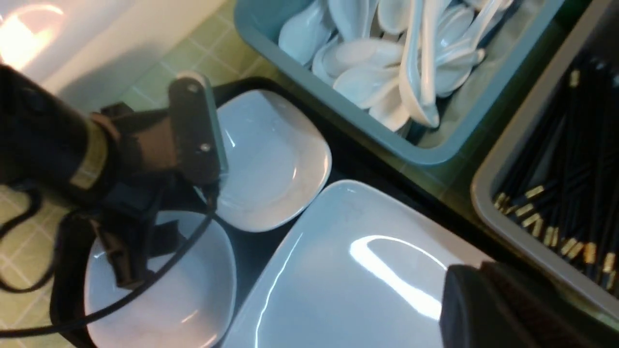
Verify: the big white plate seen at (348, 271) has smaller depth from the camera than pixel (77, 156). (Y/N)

N.

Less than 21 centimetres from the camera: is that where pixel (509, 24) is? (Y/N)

N.

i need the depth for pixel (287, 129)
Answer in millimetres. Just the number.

430

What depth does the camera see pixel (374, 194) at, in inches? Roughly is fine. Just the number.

16

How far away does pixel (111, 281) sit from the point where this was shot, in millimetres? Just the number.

389

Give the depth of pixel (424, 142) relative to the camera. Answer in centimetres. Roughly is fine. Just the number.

40

